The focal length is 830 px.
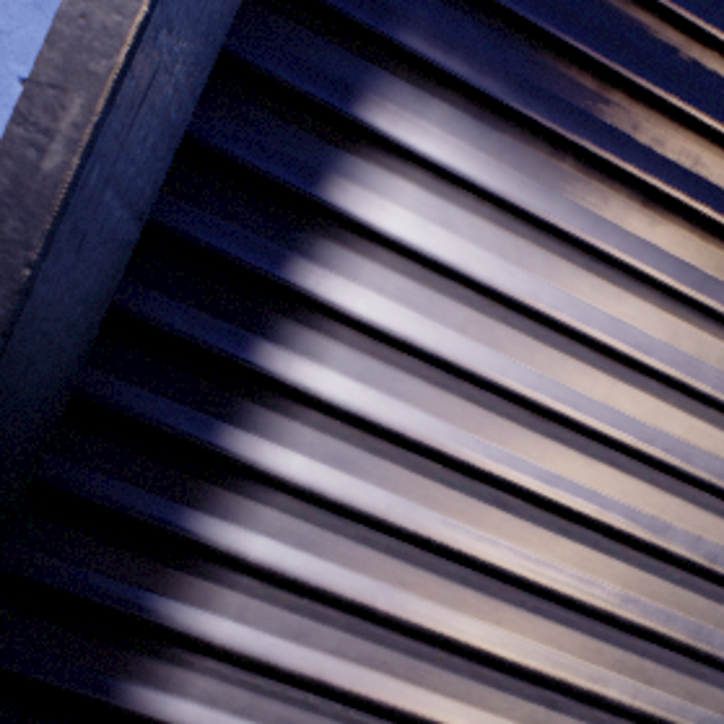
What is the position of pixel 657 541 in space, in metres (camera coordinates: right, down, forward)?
(0.50, 0.30, 1.33)

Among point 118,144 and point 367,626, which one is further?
point 367,626

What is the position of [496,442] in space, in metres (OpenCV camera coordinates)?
(0.22, 0.13, 1.32)

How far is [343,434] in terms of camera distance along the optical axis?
4.25 feet

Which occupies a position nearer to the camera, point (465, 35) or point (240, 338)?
point (240, 338)

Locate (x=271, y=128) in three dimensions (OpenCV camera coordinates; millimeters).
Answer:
(-125, -332, 1338)

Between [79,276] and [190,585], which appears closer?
[79,276]

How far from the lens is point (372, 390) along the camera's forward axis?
4.29ft

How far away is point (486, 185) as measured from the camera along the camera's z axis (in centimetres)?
136

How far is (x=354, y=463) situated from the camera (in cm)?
129

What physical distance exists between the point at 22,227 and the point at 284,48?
1.87 feet

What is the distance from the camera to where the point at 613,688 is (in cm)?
129

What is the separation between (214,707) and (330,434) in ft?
1.49

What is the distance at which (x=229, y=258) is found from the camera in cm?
131

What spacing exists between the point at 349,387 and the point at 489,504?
290 millimetres

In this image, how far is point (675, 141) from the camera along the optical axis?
1.40 meters

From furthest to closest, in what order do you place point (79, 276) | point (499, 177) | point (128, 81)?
point (499, 177)
point (79, 276)
point (128, 81)

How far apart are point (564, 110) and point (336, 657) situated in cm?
94

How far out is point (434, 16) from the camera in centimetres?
138

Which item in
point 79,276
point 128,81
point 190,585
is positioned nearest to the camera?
point 128,81

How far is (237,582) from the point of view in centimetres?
125

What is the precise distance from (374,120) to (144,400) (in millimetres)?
549

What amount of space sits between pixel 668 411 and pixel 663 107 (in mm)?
497
